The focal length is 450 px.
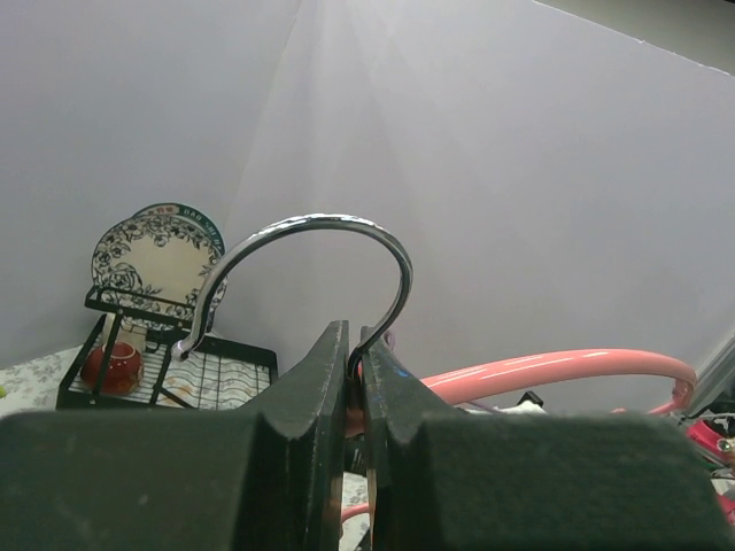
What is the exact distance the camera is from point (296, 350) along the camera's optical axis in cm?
113.5

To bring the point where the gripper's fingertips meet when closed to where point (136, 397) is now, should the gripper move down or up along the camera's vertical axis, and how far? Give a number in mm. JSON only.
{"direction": "down", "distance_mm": 213}

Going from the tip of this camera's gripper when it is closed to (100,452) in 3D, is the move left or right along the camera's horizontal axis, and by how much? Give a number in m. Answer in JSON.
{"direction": "left", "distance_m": 0.017}

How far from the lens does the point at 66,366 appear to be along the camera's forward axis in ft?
2.938

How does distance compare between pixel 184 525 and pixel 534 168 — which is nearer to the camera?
pixel 184 525

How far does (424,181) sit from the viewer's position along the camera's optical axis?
2.937 feet

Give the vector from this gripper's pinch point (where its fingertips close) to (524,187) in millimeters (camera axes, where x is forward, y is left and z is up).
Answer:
(660, -300, 184)

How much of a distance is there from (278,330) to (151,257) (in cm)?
45.1

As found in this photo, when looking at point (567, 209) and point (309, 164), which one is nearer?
point (567, 209)

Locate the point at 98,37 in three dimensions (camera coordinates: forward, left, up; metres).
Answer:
(0.703, 0.411, 0.383)

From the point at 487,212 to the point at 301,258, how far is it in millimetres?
449

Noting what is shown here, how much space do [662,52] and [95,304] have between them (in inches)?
38.48

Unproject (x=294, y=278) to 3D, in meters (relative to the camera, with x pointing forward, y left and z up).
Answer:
(1.097, 0.155, 0.003)

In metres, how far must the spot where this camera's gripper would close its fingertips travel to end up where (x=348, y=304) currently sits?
0.889

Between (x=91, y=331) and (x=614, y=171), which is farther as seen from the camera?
(x=91, y=331)

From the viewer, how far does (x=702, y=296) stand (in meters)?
0.721

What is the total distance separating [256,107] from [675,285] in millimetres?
911

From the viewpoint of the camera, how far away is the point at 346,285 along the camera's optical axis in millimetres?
1029

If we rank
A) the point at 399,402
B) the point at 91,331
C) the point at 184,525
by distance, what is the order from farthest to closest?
the point at 91,331 > the point at 399,402 > the point at 184,525

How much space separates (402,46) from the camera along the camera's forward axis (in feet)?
2.853

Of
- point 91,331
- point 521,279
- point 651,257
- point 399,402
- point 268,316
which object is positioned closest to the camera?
point 399,402

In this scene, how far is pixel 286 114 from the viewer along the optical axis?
3.370 feet

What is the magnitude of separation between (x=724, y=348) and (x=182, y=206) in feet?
3.207

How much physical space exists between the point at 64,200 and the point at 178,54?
336 millimetres

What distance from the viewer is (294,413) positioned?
3.01 inches

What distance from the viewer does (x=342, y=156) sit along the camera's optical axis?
0.973m

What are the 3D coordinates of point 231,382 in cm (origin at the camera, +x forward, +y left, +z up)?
(104.4, 29.5, -23.9)
